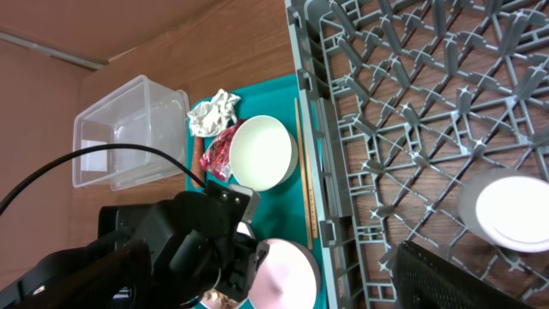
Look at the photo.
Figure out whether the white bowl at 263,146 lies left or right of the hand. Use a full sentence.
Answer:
From the hand's current position, the white bowl at 263,146 is to the left.
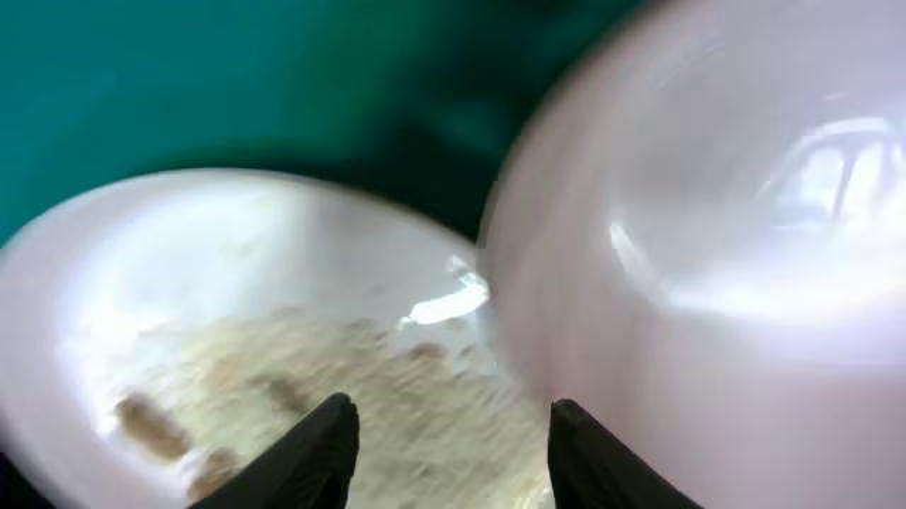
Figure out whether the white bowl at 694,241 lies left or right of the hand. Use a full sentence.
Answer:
From the hand's current position, the white bowl at 694,241 is to the right.
